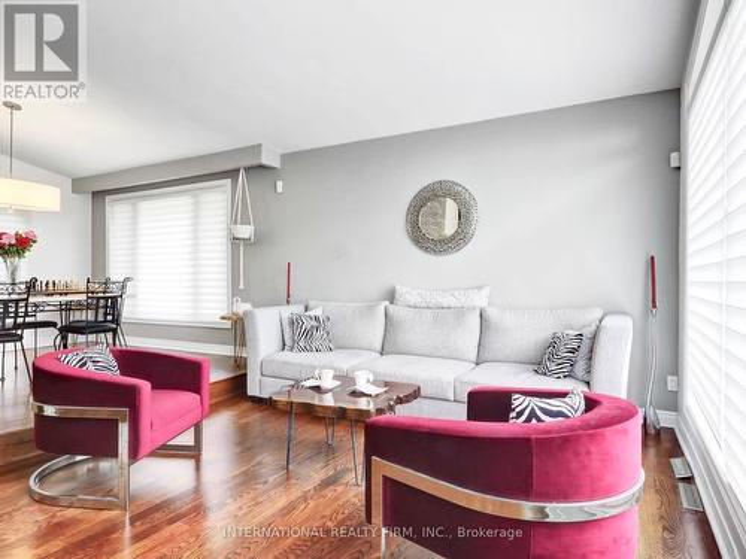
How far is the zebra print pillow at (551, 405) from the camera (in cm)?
163.7
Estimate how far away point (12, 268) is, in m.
4.473
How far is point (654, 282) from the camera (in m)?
3.418
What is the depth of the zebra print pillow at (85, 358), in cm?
264.1
